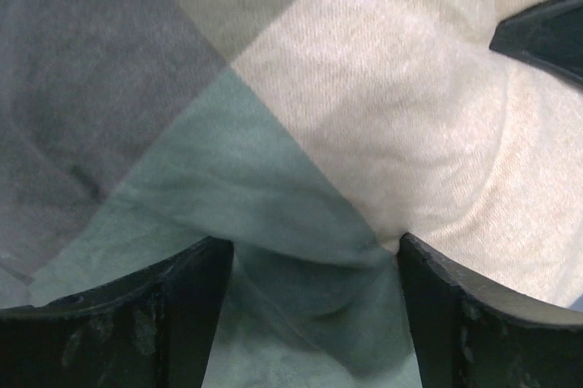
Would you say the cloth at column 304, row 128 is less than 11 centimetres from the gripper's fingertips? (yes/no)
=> Yes.
